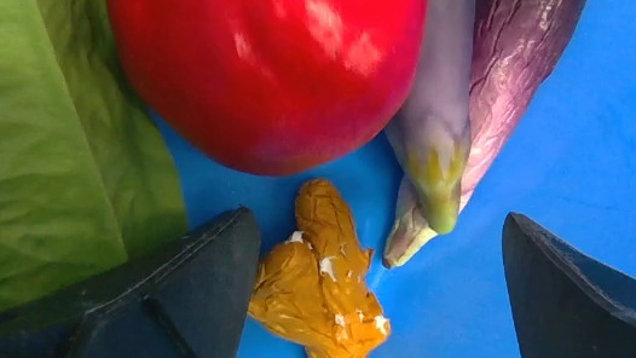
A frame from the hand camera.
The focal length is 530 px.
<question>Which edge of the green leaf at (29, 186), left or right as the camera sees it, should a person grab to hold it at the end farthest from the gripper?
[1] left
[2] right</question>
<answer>1</answer>
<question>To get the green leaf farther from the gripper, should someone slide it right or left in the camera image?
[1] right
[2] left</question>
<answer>2</answer>
